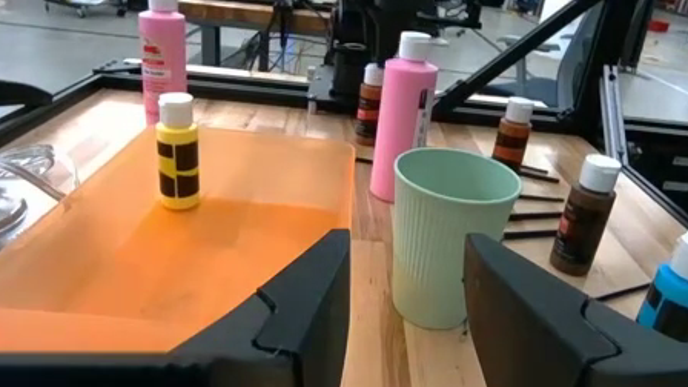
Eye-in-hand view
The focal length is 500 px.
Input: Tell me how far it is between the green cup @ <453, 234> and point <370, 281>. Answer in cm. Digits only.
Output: 13.3
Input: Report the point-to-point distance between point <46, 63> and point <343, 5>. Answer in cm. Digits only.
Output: 288.6
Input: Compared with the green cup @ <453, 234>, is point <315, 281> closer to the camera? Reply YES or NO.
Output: YES
